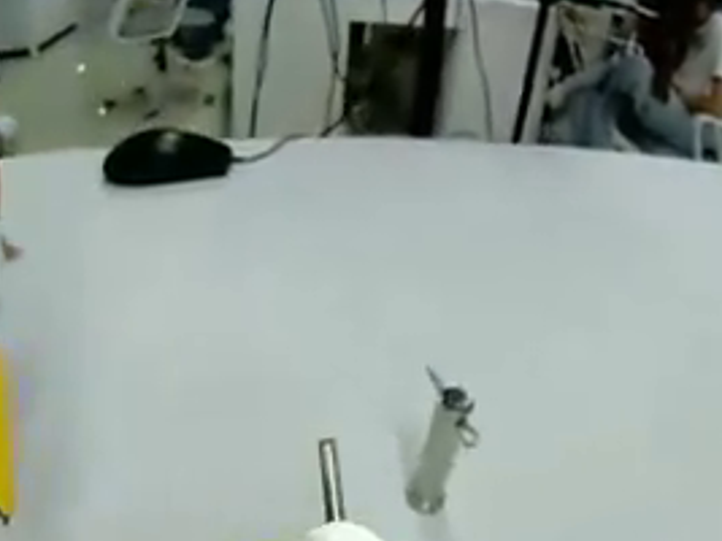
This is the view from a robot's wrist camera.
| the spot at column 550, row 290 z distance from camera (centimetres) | 37.4 |
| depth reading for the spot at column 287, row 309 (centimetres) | 33.1 |
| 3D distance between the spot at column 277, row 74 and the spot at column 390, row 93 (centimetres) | 66.2 |
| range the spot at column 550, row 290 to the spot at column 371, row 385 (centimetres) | 15.7 |
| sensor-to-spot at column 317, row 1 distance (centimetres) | 176.9 |
